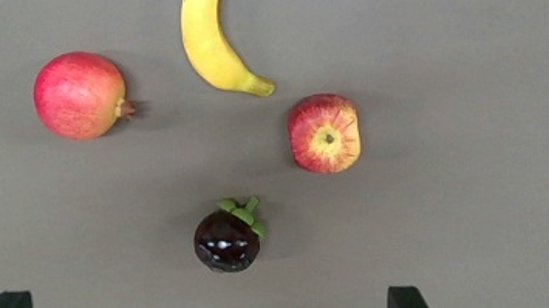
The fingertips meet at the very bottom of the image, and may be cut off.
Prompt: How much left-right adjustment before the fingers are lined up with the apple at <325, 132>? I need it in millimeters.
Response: Right 72 millimeters.

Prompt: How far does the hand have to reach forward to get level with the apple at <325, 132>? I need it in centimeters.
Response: About 34.6 centimeters.

